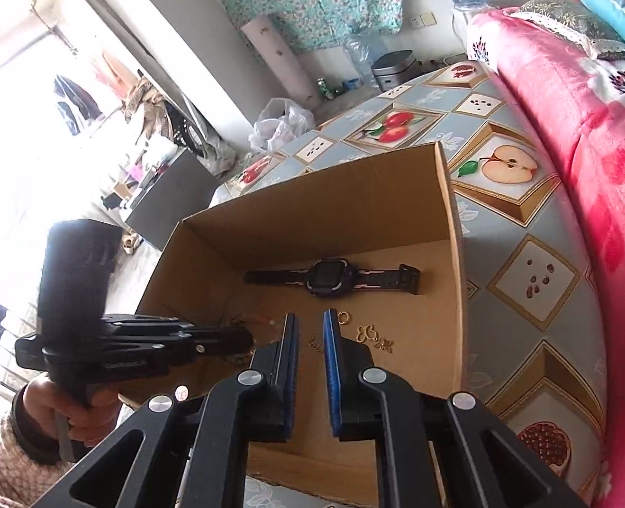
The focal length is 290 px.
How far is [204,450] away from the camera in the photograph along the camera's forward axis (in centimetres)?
5.2

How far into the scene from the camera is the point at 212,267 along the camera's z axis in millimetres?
364

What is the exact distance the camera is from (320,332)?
0.277 meters

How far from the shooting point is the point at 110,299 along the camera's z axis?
1.889 meters

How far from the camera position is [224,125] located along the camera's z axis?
176.3 cm

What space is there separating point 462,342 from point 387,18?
202.6cm

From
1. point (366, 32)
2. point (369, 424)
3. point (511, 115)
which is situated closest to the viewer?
point (369, 424)

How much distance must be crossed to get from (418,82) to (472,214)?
0.374m

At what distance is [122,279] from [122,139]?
1.332 m

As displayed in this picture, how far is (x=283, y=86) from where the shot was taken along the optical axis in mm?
1805

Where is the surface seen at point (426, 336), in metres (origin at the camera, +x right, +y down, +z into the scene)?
(0.095, 0.068, 0.222)

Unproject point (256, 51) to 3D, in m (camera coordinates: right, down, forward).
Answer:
(-0.396, -1.453, 1.698)

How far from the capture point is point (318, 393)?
0.786ft

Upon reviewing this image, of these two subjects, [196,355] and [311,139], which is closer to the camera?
[196,355]

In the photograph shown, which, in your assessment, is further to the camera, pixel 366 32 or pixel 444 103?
pixel 366 32

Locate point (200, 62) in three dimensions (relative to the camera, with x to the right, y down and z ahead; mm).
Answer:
(-661, -1138, 1365)

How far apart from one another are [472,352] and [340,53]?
6.833 feet

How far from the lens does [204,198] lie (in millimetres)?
1626

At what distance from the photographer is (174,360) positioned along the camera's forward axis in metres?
0.157

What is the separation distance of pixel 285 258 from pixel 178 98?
1.856 meters

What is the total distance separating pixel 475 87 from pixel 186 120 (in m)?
1.910

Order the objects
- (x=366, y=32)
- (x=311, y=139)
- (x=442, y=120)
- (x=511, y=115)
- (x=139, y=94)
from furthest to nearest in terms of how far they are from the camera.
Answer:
1. (x=139, y=94)
2. (x=366, y=32)
3. (x=311, y=139)
4. (x=442, y=120)
5. (x=511, y=115)

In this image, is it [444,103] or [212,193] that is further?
[212,193]
